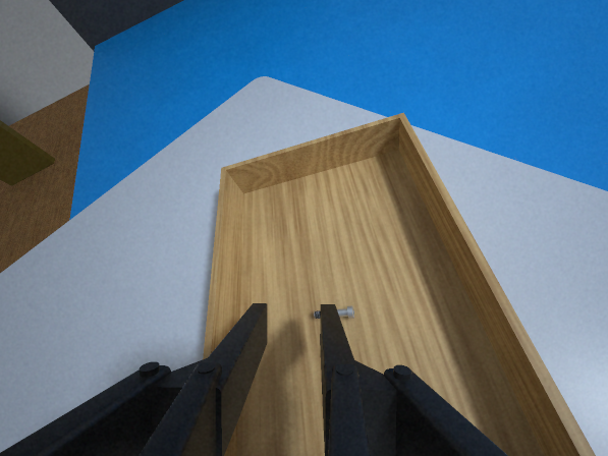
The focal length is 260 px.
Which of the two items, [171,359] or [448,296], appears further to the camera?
[171,359]

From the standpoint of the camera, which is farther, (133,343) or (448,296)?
(133,343)

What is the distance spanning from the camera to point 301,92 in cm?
32.1

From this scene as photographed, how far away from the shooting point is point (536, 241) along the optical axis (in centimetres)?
15.9

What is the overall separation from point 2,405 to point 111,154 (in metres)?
0.290

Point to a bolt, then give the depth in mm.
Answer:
(342, 312), 161 mm

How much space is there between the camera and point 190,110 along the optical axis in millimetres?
375

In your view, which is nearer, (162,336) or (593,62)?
(162,336)

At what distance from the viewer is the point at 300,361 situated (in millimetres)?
159

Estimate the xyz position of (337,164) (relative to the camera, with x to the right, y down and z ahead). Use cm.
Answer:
(3.0, -5.7, 23.2)

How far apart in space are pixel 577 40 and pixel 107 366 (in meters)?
0.492

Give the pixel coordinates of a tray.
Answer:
[399, 287]

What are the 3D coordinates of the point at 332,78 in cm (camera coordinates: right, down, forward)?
(3.6, -18.2, 31.8)

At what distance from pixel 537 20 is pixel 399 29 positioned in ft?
0.475

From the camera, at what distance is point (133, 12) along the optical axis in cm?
69.6

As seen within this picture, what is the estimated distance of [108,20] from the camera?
27.09 inches

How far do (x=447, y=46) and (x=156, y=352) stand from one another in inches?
16.13

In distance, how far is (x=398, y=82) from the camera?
279 mm

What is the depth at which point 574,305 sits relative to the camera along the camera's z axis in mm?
137
